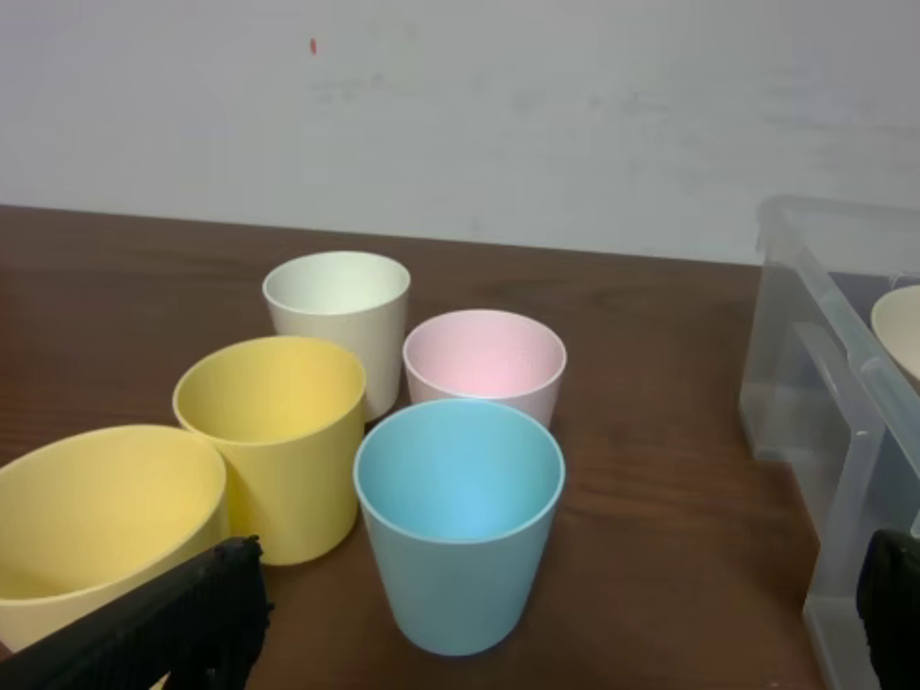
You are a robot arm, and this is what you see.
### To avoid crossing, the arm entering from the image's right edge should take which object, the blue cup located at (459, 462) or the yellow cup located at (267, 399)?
The blue cup

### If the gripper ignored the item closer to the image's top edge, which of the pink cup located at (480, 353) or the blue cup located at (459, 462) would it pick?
The blue cup

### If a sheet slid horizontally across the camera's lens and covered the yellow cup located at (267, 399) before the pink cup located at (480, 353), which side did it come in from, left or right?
Left

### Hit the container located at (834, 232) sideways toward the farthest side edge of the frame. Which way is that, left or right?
Left

